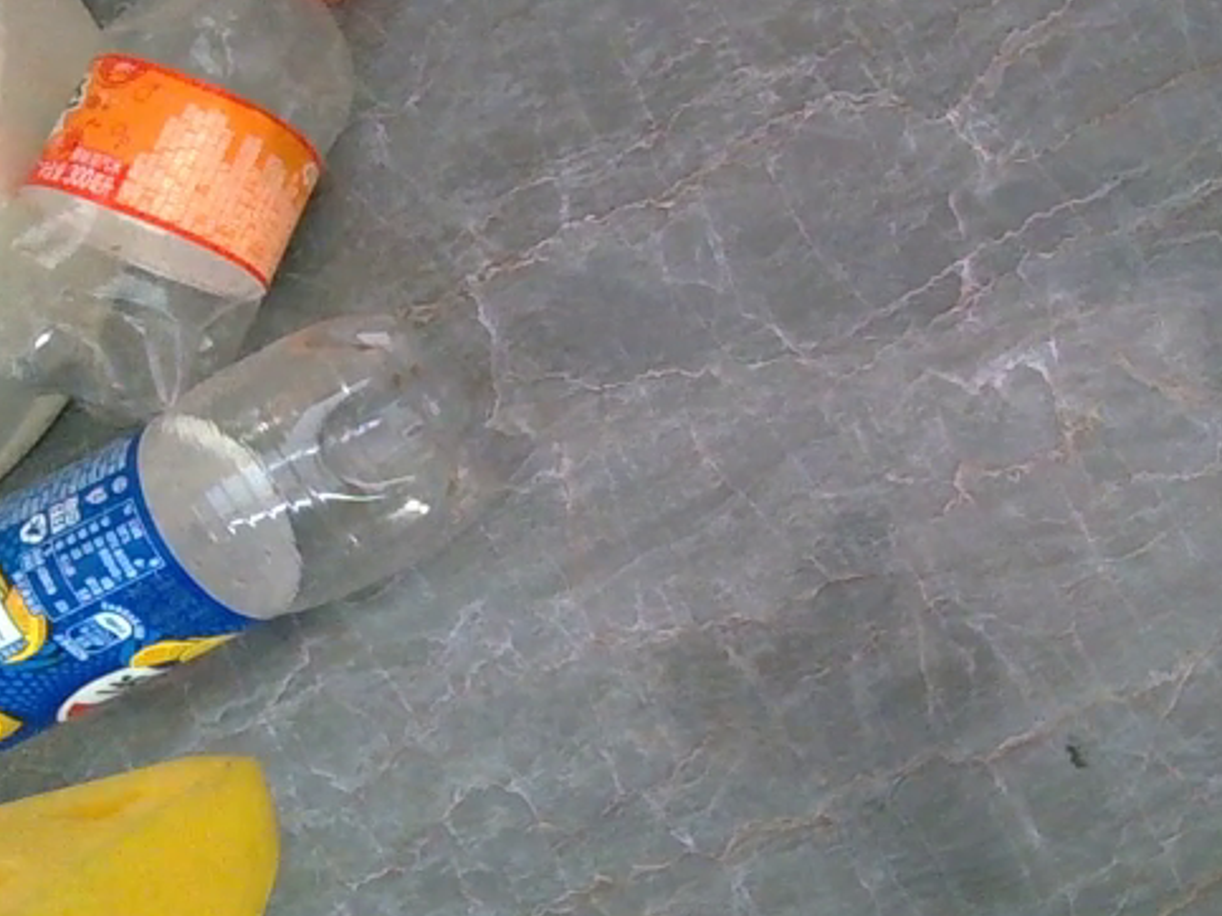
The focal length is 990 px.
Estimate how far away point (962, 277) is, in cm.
27.4
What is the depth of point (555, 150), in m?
0.289
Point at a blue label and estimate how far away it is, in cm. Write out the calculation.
Pixel: (69, 600)
Edges: (5, 501), (106, 703)
Apparent size = sqrt((106 - 5)**2 + (703 - 501)**2) = 226 px
Physical size ~ 5.4 cm
Distance from the camera = focal length * physical size / apparent size = 990 * 5.4 / 226 = 23.7 cm
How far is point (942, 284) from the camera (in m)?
0.274
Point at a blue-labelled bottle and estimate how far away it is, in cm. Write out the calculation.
Pixel: (322, 466)
Edges: (152, 424), (252, 623)
Apparent size = sqrt((252 - 152)**2 + (623 - 424)**2) = 223 px
Physical size ~ 5.2 cm
Distance from the camera = focal length * physical size / apparent size = 990 * 5.2 / 223 = 23.1 cm
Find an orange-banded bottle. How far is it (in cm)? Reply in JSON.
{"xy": [120, 279], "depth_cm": 23.9}
